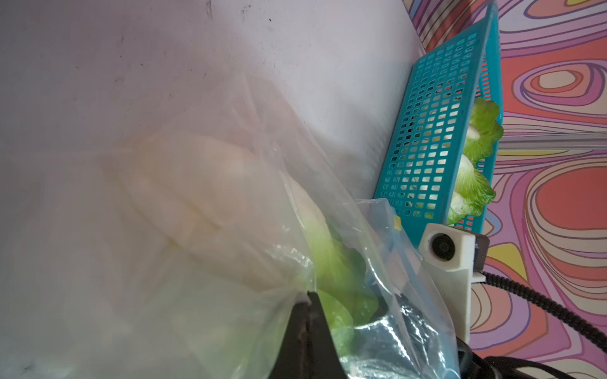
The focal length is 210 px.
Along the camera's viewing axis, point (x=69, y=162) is 11 centimetres out.
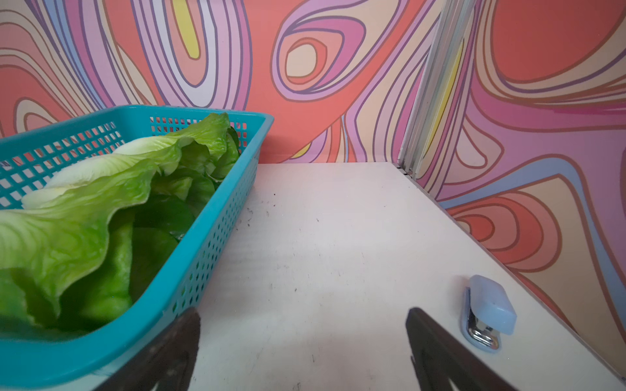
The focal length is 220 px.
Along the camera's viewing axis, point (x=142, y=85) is 40 centimetres out.
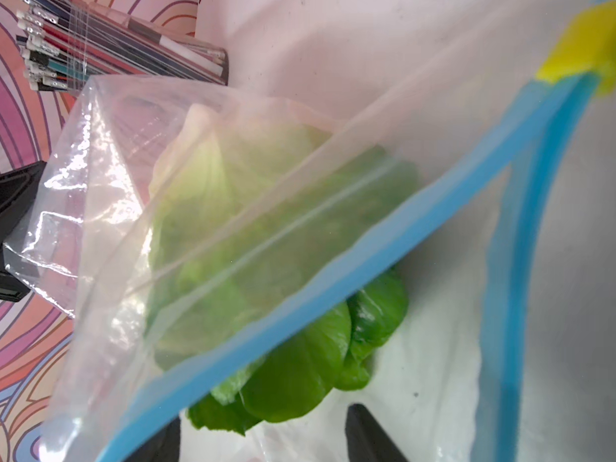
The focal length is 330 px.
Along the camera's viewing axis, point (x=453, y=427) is 13 centimetres out.
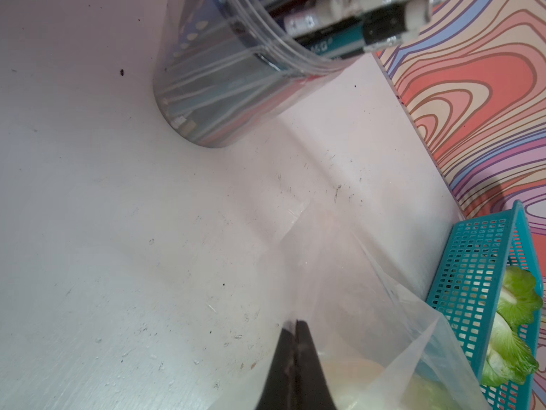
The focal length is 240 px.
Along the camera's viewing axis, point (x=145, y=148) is 19 centimetres out.
